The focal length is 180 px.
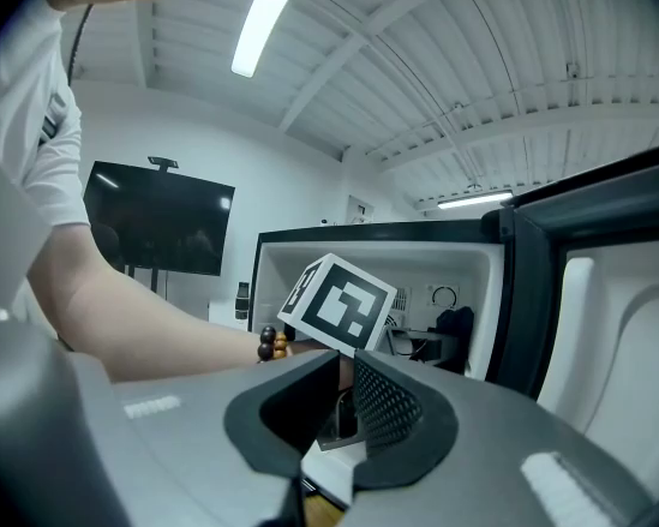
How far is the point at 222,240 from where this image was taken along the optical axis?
4.343 feet

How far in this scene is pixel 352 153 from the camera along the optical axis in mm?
2287

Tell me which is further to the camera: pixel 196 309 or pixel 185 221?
pixel 196 309

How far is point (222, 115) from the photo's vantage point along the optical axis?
1.53 meters

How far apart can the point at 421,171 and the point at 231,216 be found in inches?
108.82

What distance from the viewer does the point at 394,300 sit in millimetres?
376

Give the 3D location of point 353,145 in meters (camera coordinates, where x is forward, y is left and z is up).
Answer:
(2.293, -0.312, 1.675)

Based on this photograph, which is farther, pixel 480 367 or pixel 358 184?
pixel 358 184

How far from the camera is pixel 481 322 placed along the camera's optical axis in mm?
121

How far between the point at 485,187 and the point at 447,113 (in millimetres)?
1821

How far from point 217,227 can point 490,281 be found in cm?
157.9

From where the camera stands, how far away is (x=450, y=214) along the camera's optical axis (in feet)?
10.77

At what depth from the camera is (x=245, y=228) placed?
1.75m

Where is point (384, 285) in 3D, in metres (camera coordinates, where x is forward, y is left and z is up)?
(0.144, -0.045, -0.018)

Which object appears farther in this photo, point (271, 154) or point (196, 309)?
point (271, 154)

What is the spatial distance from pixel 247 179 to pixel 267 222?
1.652 feet

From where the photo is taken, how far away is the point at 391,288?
14.3 centimetres

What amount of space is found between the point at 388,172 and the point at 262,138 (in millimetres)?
1835

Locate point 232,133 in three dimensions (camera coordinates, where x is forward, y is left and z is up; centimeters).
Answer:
(161.1, 107.7, 138.0)

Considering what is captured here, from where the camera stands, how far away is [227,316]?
5.133 ft

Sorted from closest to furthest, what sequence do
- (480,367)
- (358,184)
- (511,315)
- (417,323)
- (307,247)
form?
(511,315), (480,367), (307,247), (417,323), (358,184)

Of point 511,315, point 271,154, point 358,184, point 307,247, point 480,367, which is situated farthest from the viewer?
point 358,184

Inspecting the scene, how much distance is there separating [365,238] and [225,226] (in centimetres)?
144.7
